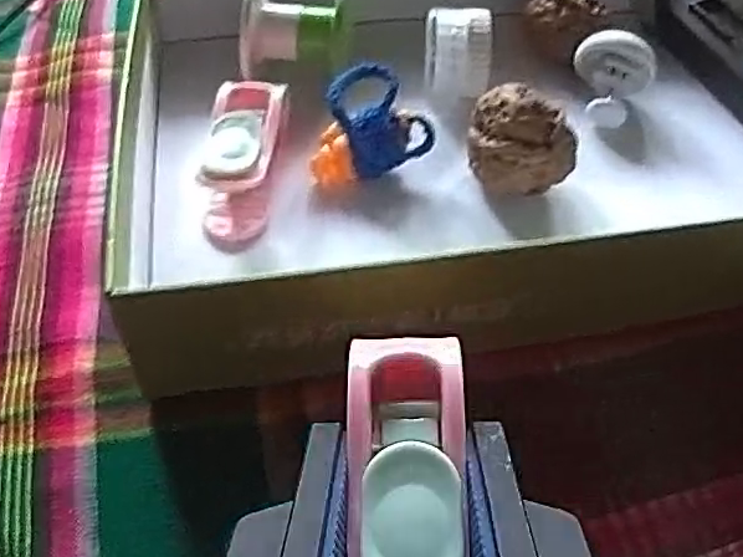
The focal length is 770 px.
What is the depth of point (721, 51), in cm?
24.0
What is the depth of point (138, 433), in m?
0.157
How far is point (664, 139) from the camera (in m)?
0.231
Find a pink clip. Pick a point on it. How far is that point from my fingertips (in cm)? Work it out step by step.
Where the fingertips would meet: at (402, 451), depth ≈ 13.1 cm
Pink clip: at (406, 386), depth ≈ 11.9 cm
Forward = object depth - fingertip depth = 11.9 - 13.1 = -1.2 cm
Right of the fingertips ≈ 0.1 cm
Down from the fingertips ≈ -1.4 cm
Distance = √(forward² + right² + down²) = √((-1.2)² + 0.1² + (-1.4)²) = 1.8 cm
